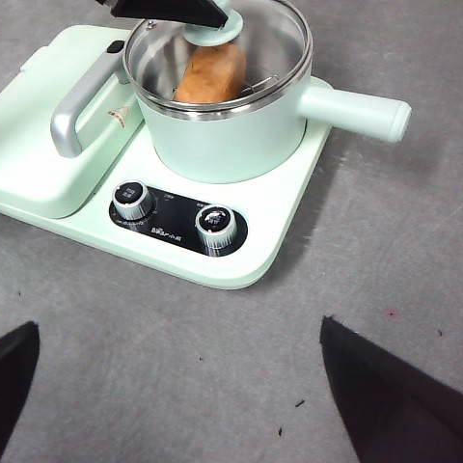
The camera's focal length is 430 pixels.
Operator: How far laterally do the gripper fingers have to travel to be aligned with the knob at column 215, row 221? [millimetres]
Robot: Right by 29 millimeters.
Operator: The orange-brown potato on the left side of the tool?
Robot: No.
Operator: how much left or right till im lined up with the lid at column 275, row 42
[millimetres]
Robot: Right by 84 millimeters.
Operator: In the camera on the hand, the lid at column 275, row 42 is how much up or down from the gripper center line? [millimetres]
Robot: Up by 87 millimeters.
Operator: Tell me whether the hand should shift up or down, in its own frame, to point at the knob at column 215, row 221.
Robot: Down.
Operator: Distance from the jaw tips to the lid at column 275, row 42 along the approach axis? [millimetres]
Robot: Around 316 millimeters.
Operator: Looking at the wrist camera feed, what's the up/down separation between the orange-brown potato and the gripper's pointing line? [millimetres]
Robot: Up by 59 millimeters.
